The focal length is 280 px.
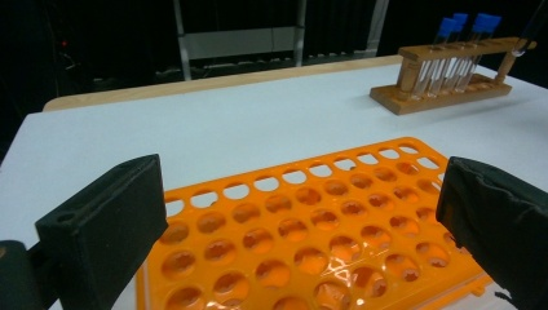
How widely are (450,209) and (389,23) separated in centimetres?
169.9

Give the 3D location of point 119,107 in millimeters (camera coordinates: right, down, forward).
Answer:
(-217, -67, 392)

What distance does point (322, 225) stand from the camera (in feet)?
0.594

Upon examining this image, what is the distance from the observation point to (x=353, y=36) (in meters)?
2.565

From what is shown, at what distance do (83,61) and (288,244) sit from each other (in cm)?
207.6

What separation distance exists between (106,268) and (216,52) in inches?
72.83

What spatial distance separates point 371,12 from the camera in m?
2.491

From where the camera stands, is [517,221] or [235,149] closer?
[517,221]

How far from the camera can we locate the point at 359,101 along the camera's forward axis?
43.4 cm

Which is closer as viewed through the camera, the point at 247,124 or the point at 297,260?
the point at 297,260

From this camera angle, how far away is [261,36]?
5.932ft

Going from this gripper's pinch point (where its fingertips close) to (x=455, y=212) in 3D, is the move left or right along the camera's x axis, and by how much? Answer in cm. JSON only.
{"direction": "right", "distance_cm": 4.4}

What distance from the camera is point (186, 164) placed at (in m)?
0.296

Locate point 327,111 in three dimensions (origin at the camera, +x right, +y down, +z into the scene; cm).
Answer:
(7.7, -6.3, 40.2)

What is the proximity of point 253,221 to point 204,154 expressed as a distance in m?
0.156

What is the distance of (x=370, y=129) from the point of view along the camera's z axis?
367 millimetres

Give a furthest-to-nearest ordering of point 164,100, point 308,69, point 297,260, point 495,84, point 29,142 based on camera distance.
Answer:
point 308,69 > point 495,84 > point 164,100 > point 29,142 > point 297,260

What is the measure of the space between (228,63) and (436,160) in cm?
222.1

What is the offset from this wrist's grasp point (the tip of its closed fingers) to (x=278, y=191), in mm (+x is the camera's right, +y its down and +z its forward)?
(-6, 18, 84)

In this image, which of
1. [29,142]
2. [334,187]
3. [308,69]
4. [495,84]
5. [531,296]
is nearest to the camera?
[531,296]

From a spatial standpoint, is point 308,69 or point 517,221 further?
point 308,69

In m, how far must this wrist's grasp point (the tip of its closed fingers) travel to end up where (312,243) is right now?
0.068

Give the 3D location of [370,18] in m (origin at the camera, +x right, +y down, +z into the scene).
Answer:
(0.870, -1.239, 2.521)

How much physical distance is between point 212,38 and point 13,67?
95.4 centimetres

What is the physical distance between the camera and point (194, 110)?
393 mm

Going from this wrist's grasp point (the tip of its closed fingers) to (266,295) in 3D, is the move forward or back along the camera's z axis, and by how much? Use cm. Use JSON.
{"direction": "forward", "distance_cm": 2.6}

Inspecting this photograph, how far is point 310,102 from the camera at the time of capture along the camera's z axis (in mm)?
423
